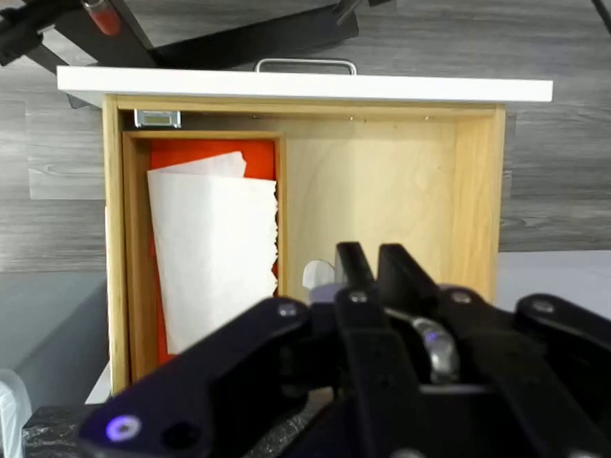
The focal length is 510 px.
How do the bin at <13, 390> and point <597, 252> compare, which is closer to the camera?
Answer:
bin at <13, 390>
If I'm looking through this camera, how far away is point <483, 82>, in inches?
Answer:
18.7
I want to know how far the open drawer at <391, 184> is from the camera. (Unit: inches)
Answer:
22.6
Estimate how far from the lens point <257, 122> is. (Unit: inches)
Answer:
20.0
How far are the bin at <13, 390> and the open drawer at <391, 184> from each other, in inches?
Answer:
18.6
